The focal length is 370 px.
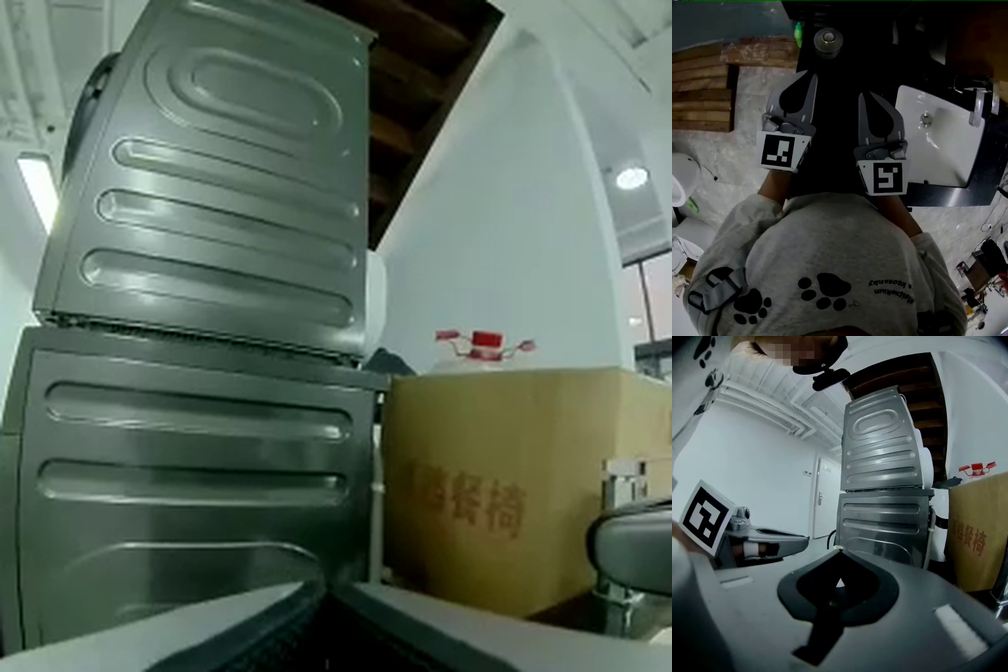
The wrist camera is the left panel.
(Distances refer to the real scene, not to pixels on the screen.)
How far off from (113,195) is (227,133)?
0.673 feet

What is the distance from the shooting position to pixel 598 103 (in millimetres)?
1561

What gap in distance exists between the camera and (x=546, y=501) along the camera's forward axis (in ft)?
1.574

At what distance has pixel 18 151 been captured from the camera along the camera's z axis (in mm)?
1722

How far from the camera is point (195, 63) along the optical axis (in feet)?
1.826

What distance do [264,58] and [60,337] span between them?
59.4 cm

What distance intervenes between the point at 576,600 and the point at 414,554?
0.391 m

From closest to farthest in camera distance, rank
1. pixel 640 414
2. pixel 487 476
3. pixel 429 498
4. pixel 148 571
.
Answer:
pixel 148 571, pixel 640 414, pixel 487 476, pixel 429 498

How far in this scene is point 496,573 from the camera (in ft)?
1.666

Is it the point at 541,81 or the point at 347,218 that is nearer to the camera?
the point at 347,218

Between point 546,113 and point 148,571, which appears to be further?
point 546,113

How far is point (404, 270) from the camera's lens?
6.284 ft

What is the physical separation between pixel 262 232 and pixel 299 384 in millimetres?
228

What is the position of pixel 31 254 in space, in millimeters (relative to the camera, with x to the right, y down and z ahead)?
(-2848, -869, 2982)

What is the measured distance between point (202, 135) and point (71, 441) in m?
0.470

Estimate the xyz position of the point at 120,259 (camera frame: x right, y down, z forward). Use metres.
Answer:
(-0.272, -0.104, 0.443)

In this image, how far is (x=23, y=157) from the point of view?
1.746 metres

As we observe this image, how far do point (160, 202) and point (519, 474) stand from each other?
0.661 meters

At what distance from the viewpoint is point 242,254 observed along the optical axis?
523 mm

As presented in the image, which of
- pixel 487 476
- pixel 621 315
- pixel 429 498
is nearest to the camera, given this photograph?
pixel 487 476

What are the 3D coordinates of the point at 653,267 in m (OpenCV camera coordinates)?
(4.966, -1.250, 5.015)

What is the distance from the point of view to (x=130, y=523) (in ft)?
1.231

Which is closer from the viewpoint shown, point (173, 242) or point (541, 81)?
point (173, 242)
